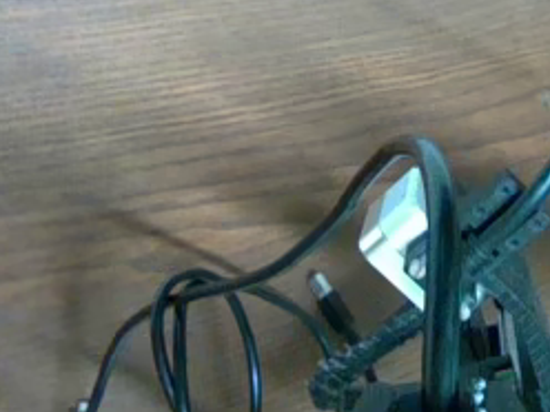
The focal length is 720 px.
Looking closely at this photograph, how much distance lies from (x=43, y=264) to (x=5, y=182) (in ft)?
0.16

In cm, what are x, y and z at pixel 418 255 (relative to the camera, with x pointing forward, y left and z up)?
(21.2, -4.3, -1.5)

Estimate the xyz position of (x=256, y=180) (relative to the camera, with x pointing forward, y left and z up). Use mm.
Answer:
(436, 9, 15)

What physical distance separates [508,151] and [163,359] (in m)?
0.27

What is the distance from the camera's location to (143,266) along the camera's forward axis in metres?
0.40

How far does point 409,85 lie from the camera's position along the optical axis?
0.49 meters

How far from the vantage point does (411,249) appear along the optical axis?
8.39 inches

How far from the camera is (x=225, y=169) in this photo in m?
0.44

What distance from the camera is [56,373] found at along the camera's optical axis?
1.212 feet

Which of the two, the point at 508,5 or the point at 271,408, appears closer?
the point at 271,408

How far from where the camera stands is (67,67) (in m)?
0.45

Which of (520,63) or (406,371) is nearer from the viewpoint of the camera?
(406,371)

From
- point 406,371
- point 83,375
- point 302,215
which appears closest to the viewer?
point 83,375

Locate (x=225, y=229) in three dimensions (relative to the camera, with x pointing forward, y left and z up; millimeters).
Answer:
(418, 25, -13)

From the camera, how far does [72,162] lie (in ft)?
1.38

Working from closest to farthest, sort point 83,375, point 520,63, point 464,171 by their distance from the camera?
point 83,375 → point 464,171 → point 520,63

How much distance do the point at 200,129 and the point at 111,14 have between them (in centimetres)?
9.6

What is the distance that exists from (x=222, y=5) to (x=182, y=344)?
23.1 centimetres

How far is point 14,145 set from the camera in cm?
42.0

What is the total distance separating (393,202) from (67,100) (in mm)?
265

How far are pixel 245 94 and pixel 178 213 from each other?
0.09m

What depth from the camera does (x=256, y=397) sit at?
0.38m

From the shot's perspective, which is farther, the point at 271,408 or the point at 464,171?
the point at 464,171
